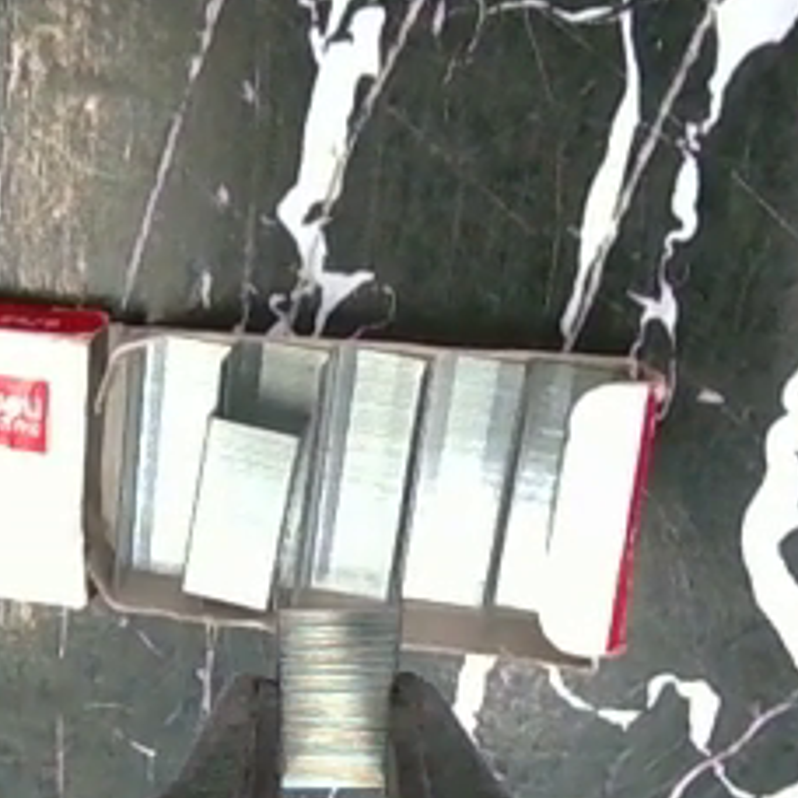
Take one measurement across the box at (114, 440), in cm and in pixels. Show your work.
True span ~ 3.8 cm
Opposite edges: (99, 596), (125, 328)
Span in pixels = sqrt((125 - 99)**2 + (596 - 328)**2) = 269 px
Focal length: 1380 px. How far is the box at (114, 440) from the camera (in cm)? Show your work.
Distance = focal length * true span / span in pixels = 1380 * 3.8 / 269 = 19.5 cm
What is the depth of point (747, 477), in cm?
18.0
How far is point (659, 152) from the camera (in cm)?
16.6
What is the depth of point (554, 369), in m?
0.177
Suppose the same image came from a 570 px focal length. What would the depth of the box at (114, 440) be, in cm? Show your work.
Distance = focal length * true span / span in pixels = 570 * 3.8 / 269 = 8.1 cm
